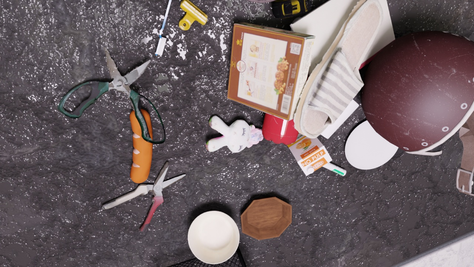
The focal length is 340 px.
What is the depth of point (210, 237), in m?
0.752
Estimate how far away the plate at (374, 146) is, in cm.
78.6
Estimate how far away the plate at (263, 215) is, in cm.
82.5
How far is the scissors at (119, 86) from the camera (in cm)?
63.1
